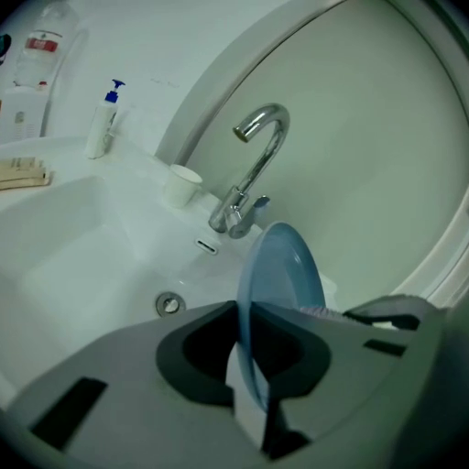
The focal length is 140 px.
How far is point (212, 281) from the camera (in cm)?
31.7
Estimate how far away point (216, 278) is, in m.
0.316
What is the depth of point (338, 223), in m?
0.499
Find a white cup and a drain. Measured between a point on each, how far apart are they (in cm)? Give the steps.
White cup: at (183, 185), depth ~ 25.0 cm
Drain: at (168, 304), depth ~ 26.0 cm
Gap in the image plane ~ 25.2 cm
Depth gap = 26.0 - 25.0 = 1.0 cm
Straight-line distance = sqrt(gap in the image plane**2 + depth gap**2) = sqrt(25.2**2 + 1.0**2) = 25.2 cm
